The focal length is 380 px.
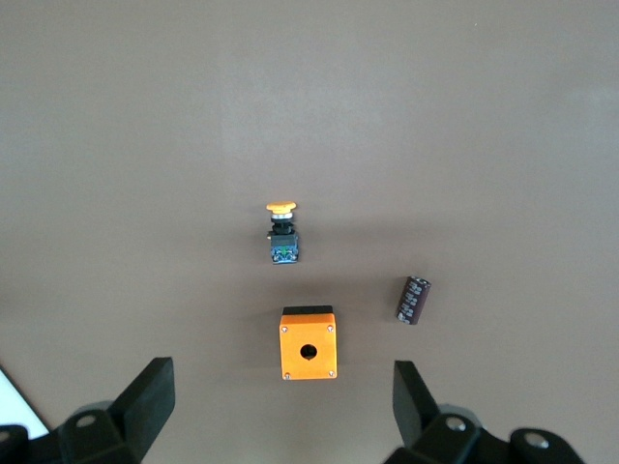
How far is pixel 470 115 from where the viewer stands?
0.487m

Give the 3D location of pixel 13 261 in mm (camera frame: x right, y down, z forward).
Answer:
(-423, 40, 525)

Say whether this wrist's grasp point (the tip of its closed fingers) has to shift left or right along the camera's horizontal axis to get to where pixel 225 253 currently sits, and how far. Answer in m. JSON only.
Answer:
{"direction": "left", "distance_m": 0.109}

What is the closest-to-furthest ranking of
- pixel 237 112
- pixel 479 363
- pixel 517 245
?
pixel 237 112 < pixel 517 245 < pixel 479 363

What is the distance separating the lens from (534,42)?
1.543ft

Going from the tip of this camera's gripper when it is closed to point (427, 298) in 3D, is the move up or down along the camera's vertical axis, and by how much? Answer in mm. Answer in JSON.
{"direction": "down", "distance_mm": 33}

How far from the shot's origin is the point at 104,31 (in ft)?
1.540

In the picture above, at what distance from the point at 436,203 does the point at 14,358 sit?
0.654 metres

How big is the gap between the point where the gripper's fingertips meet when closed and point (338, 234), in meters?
0.362

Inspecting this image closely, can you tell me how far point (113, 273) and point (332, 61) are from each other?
416mm

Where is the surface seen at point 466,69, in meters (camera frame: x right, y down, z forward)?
(0.199, -0.211, 0.477)

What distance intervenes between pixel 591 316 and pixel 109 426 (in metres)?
0.638

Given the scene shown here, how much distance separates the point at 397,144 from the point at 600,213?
0.298m

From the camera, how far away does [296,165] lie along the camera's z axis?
1.641 feet

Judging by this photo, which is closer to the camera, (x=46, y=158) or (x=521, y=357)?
(x=46, y=158)

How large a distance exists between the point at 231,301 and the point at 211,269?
5.4 cm

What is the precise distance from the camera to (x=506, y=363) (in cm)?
55.3

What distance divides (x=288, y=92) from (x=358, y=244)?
0.728 feet

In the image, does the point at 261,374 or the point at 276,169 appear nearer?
the point at 276,169

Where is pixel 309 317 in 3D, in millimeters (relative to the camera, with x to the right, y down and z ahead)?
(-3, 114, 508)

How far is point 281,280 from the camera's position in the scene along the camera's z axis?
1.740 feet

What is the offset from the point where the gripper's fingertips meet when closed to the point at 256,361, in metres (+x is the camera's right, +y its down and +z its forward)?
(-0.071, 0.129, 0.389)

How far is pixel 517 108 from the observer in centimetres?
48.6

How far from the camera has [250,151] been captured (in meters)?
0.497

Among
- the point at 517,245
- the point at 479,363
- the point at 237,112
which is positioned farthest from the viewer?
the point at 479,363

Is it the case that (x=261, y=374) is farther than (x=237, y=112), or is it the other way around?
(x=261, y=374)

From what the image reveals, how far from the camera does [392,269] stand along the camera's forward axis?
0.527 m
